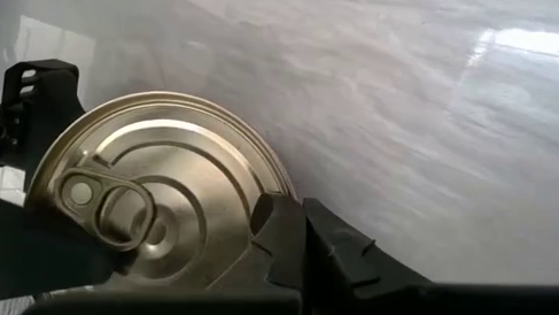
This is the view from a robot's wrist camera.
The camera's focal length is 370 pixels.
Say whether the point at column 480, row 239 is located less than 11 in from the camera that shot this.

Yes

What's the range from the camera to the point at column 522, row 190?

The point at column 522, row 190 sits about 4.5 in away.

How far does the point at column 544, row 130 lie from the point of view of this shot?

About 4.4 in.

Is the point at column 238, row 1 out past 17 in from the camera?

No

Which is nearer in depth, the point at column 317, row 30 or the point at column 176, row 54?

Looks like the point at column 317, row 30.

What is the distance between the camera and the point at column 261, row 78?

6.6 in.

